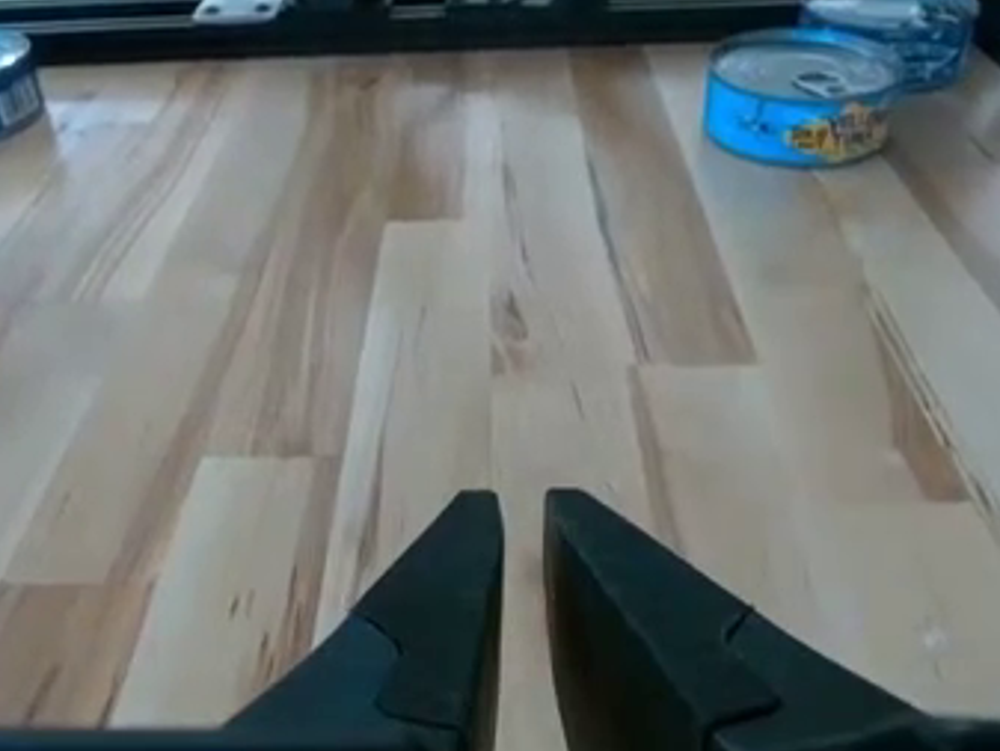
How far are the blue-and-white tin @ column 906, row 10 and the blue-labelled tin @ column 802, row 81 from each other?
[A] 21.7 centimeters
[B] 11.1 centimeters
[B] 11.1 centimeters
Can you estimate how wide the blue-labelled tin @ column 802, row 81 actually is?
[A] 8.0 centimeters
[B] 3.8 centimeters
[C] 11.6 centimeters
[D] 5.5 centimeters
[A] 8.0 centimeters
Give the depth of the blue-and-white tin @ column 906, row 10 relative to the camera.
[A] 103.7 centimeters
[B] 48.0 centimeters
[B] 48.0 centimeters
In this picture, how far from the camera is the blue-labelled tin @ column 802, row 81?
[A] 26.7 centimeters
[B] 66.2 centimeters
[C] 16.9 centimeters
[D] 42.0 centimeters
[D] 42.0 centimeters
